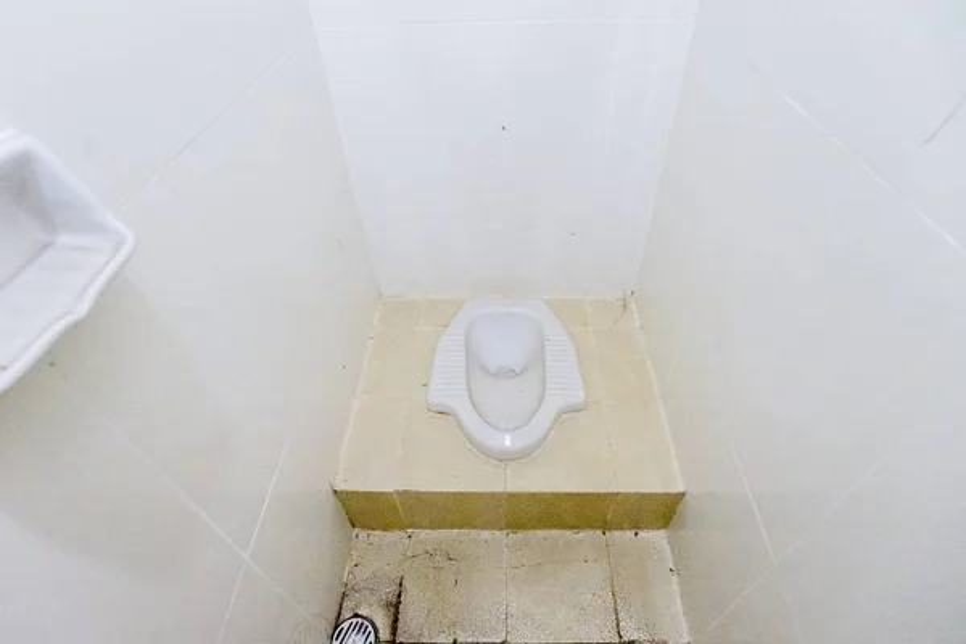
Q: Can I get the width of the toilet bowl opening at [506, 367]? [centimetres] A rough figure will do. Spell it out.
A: Twenty-four centimetres
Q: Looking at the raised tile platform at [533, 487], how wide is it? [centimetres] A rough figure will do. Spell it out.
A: Eighty-three centimetres
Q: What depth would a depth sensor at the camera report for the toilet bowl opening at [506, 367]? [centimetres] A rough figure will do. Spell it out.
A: One hundred ninety-five centimetres
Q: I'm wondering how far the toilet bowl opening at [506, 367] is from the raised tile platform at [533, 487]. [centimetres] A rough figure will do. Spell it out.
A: Forty-seven centimetres
